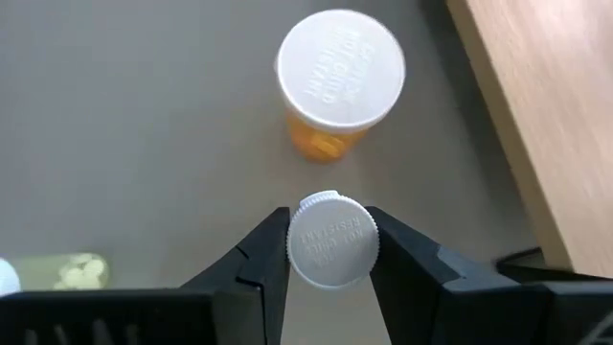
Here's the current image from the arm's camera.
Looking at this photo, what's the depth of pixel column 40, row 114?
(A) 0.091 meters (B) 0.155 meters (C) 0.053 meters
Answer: (B) 0.155 meters
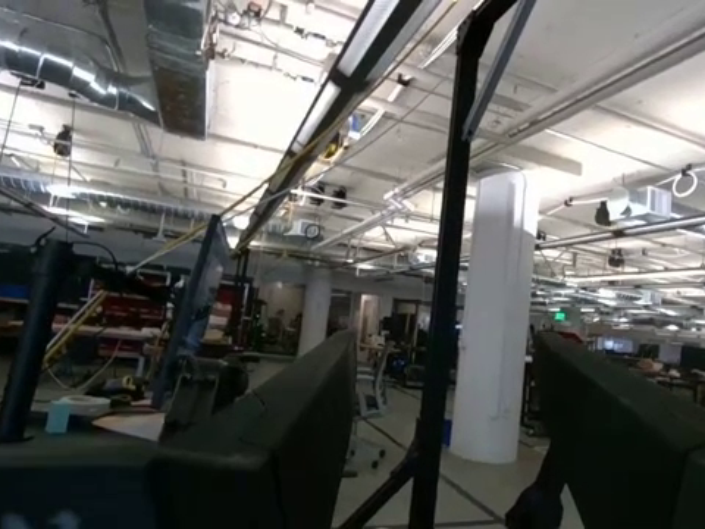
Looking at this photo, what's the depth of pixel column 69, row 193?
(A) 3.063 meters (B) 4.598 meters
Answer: (B) 4.598 meters
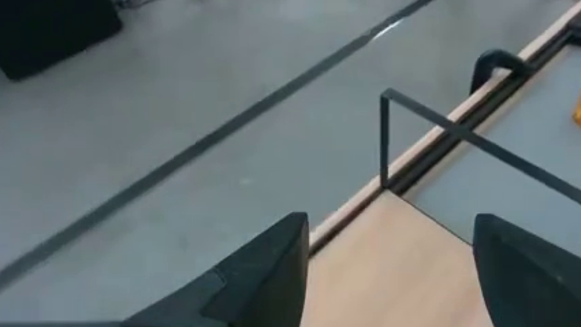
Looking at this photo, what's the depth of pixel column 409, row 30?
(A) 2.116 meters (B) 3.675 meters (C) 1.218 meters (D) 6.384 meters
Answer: (A) 2.116 meters
